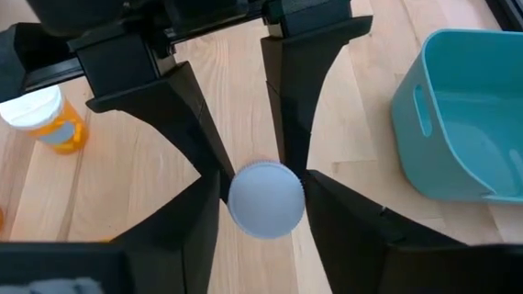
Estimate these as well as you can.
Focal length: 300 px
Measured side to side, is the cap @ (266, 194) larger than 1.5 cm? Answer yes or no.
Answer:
Yes
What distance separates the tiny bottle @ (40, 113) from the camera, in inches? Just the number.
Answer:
9
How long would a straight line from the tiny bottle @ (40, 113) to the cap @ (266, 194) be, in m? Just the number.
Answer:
0.20
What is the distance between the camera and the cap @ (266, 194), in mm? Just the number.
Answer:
101
